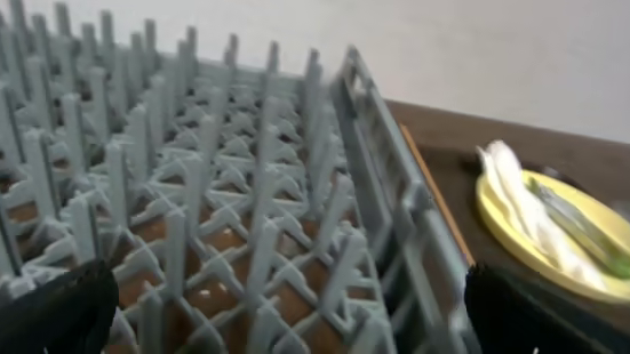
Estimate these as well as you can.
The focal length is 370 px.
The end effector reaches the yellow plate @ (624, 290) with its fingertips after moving 320 millimeters to the right, 201 millimeters down and 184 millimeters forward.
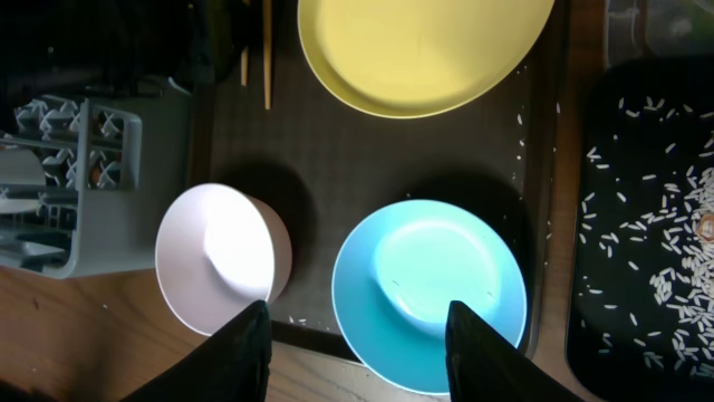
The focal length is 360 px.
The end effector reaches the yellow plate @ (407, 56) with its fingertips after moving 39 millimeters to the right, 56 millimeters up and 222 millimeters forward.
